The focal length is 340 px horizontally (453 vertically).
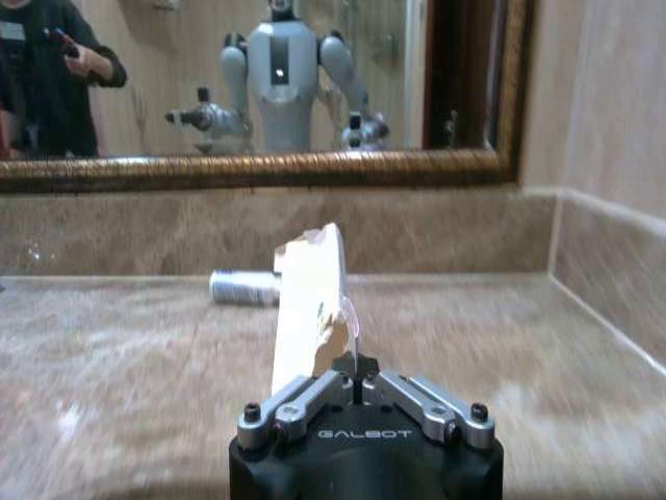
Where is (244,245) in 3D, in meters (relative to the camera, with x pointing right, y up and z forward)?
(-0.178, 0.016, 0.657)

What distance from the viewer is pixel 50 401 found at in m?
0.382

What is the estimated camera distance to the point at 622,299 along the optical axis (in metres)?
0.467

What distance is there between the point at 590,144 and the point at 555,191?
85 mm

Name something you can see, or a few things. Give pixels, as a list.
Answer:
- long white sachet (310,306)

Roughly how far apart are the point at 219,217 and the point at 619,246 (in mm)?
651

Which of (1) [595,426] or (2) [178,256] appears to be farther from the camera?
(2) [178,256]

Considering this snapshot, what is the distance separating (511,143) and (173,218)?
2.068ft

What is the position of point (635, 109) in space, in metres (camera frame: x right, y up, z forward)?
(0.412, 0.151, 0.462)

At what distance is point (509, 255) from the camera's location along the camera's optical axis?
0.636 m

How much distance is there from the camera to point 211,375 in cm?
41.7

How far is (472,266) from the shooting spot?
644 millimetres

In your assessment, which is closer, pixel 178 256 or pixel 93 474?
pixel 93 474

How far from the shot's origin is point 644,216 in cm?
44.3

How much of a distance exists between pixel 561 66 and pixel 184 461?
0.707m

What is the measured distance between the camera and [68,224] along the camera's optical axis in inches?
26.14

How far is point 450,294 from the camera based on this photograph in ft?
1.932

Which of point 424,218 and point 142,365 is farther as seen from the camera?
point 424,218
